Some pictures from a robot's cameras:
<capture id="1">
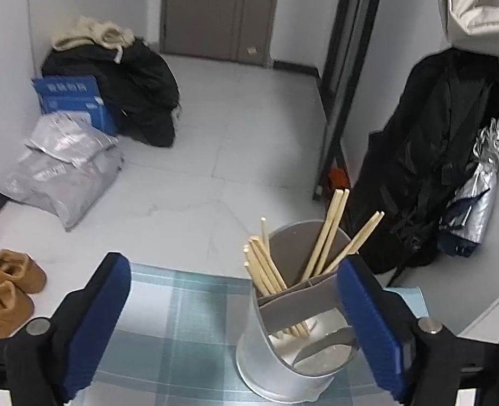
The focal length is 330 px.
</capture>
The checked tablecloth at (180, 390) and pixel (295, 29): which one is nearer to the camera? The checked tablecloth at (180, 390)
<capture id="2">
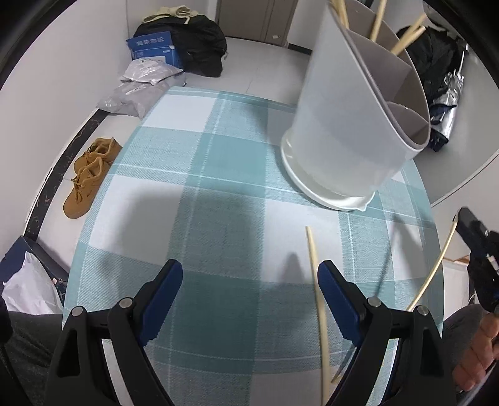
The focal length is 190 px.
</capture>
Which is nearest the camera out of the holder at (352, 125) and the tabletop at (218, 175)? The holder
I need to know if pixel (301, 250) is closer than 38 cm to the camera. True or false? True
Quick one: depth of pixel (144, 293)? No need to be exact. About 7 cm
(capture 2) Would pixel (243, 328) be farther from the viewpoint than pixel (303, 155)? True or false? False
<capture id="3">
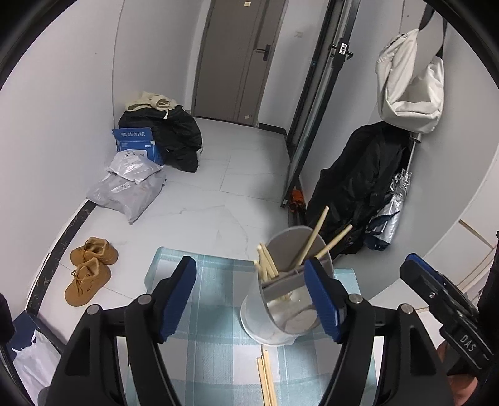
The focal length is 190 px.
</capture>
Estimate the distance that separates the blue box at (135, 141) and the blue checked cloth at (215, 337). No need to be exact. About 115 cm
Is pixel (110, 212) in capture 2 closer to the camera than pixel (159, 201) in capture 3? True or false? True
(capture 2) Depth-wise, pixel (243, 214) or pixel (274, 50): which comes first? Pixel (243, 214)
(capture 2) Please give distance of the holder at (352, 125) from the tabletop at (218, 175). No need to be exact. About 12 cm
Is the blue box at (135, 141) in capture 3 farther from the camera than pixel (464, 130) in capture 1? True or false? True
